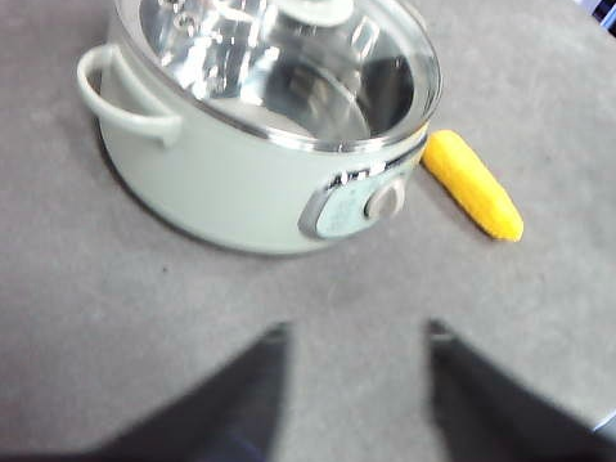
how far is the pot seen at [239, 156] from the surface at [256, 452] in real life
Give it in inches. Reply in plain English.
Looks like 10.8 inches.

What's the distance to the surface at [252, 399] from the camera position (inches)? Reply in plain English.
4.0 inches or so.

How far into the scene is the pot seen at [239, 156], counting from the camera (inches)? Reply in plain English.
It's about 14.3 inches away.

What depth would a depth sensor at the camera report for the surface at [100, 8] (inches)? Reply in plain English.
Its depth is about 23.4 inches.

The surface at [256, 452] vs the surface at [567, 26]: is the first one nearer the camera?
yep

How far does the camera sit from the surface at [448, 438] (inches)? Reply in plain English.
4.3 inches, roughly.

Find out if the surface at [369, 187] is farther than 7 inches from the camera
yep

